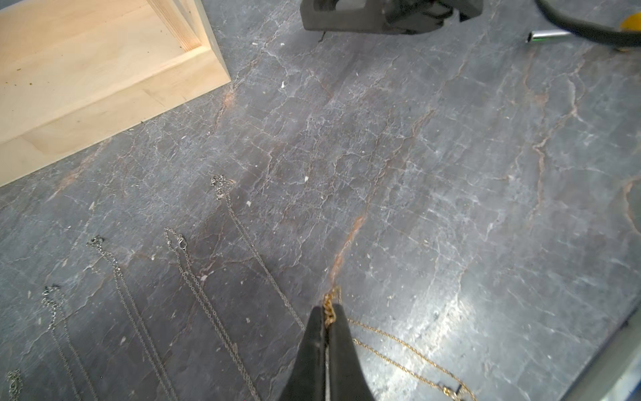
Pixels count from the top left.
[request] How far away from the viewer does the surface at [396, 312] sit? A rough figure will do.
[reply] From the lens, the surface at [396, 312] is about 16 cm away.
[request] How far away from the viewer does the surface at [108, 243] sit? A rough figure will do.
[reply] From the lens, the surface at [108, 243] is about 19 cm away.
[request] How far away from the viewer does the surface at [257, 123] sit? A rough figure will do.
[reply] From the lens, the surface at [257, 123] is about 21 cm away.
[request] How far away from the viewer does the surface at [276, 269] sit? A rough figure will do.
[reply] From the lens, the surface at [276, 269] is about 18 cm away.
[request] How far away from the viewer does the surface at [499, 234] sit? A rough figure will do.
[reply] From the lens, the surface at [499, 234] is about 17 cm away.
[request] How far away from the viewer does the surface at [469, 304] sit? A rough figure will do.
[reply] From the lens, the surface at [469, 304] is about 16 cm away.
